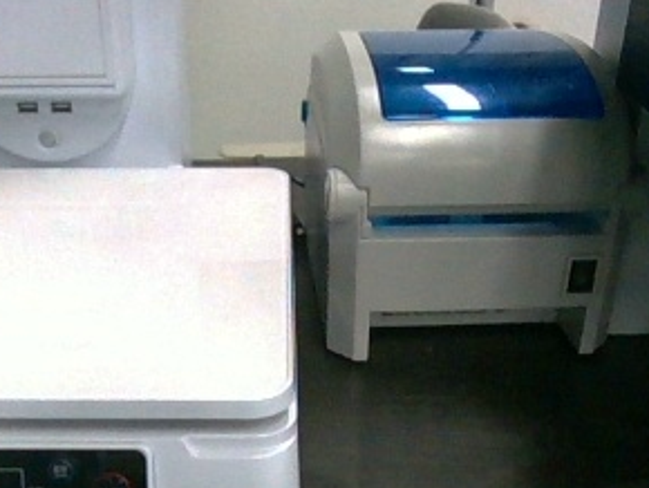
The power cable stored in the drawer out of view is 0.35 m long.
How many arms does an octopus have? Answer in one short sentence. An octopus has eight arms.
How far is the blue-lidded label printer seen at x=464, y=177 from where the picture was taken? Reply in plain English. Roughly 0.514m from the viewpoint.
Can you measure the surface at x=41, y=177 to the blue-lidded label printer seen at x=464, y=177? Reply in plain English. ~0.271m
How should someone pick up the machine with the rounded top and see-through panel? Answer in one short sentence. Switch it off and unplug it first, then lift it from underneath with both hands.
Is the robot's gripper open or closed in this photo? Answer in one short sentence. It can't be told, because no gripper is visible in the photo.
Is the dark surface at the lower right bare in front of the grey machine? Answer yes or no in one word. Yes
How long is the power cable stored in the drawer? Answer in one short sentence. The power cable is 0.35 m long.
